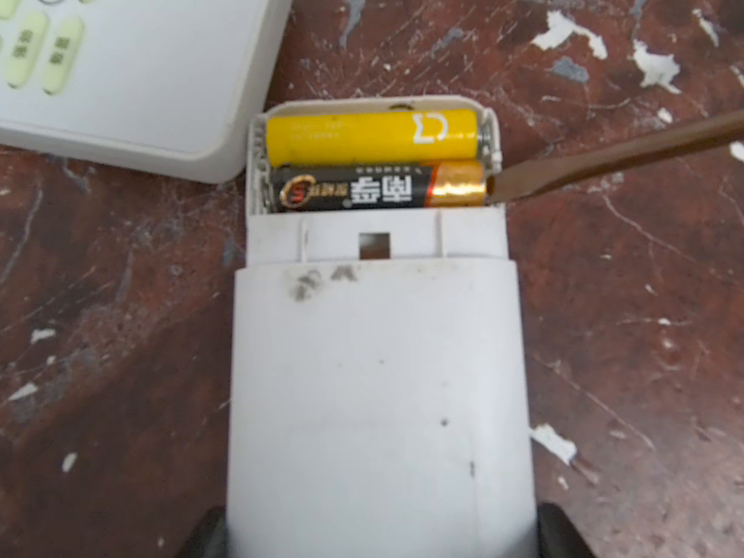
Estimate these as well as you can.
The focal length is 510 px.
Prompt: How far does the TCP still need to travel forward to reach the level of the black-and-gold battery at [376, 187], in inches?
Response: 1.3

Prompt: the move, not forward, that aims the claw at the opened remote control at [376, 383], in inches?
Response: left by 0.1; up by 1.1

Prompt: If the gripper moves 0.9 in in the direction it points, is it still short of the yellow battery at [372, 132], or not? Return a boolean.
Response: true

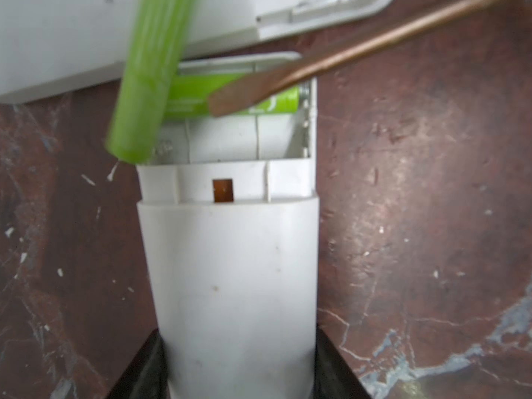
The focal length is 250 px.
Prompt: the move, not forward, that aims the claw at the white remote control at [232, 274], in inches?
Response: left by 0.1; up by 1.5

